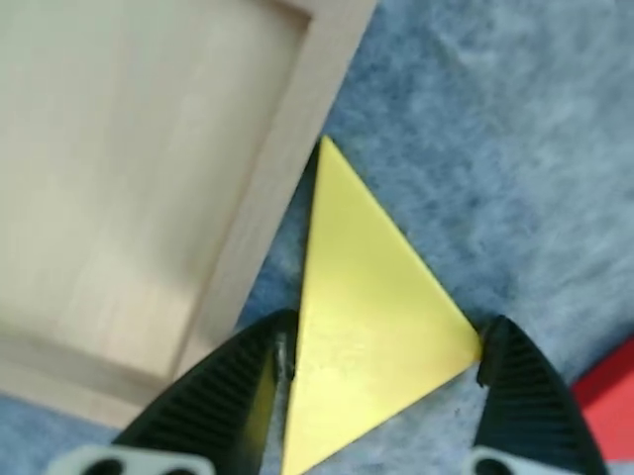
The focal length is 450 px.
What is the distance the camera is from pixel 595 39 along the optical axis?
0.097 meters

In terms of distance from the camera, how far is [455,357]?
0.370 feet

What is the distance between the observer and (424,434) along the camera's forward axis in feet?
0.434

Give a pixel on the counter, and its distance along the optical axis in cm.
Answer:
[514, 119], 10.2 cm

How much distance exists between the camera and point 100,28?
9.4 cm

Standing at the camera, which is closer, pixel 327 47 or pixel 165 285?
pixel 327 47

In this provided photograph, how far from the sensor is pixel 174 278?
113mm

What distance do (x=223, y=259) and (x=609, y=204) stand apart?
0.309 ft

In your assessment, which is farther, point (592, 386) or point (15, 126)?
point (592, 386)

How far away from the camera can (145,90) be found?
0.098 m

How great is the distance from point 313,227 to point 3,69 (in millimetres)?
75

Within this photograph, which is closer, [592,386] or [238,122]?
[238,122]

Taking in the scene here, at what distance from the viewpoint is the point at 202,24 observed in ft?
0.307

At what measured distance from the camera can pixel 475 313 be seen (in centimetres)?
11.9

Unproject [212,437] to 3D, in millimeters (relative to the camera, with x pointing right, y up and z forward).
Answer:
(-21, -36, 81)

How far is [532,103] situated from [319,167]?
50 mm

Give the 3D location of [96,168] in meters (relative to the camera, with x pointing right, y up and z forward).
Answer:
(-0.053, 0.016, 0.103)

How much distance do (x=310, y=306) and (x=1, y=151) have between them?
0.260 ft

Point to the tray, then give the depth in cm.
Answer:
[287, 149], 9.6 cm

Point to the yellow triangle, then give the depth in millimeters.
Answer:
(366, 327), 110 millimeters
